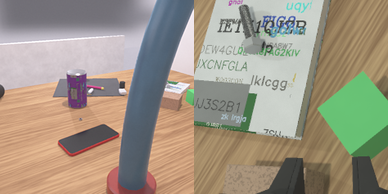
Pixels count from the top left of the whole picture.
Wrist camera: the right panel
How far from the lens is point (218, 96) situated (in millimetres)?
362

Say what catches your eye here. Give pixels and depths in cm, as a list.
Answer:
- cube (363, 118): 26.0 cm
- bolt (249, 31): 35.4 cm
- book (285, 36): 34.9 cm

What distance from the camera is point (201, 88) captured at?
37.4cm

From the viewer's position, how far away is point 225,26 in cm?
38.5

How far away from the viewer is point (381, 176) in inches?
11.22

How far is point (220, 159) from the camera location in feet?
1.171
